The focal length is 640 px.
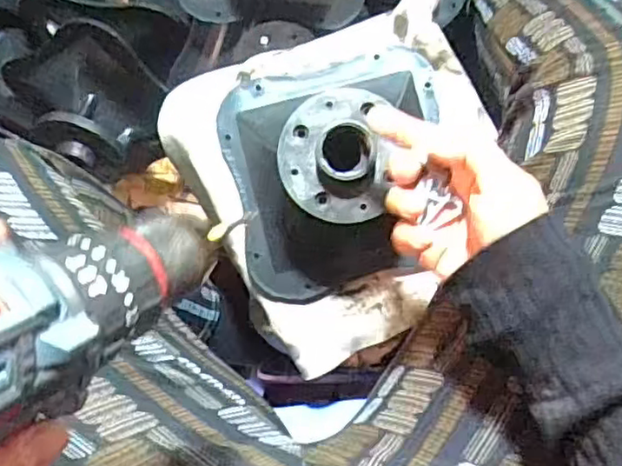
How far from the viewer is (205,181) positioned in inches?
21.53

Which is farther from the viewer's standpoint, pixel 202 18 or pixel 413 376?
pixel 202 18

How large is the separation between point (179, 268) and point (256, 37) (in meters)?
0.41

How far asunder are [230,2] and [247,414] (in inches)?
15.82

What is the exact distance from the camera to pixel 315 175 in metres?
0.46

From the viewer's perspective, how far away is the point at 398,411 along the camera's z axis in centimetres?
44.1

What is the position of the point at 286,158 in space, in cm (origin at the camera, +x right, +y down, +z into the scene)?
(-1.8, -5.4, 46.7)

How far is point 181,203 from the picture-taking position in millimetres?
791

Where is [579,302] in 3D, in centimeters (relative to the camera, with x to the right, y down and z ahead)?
(13.7, 3.6, 32.7)

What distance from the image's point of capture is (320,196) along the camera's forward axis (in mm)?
463

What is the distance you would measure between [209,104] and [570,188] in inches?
11.88

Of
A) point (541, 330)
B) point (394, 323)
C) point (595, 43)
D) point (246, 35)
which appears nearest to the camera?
point (541, 330)

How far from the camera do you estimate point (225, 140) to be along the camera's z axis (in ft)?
1.78

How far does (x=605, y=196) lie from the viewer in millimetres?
393

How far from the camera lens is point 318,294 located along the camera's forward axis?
52.7 centimetres

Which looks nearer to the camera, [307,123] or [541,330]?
[541,330]

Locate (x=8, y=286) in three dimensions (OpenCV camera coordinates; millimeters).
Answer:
(-97, 17, 207)

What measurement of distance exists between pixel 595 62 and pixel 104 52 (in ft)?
1.51

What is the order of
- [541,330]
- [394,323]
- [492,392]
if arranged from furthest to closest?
1. [394,323]
2. [492,392]
3. [541,330]

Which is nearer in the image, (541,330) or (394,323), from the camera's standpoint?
(541,330)

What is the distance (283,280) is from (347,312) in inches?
2.35

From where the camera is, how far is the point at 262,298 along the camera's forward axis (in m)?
0.54
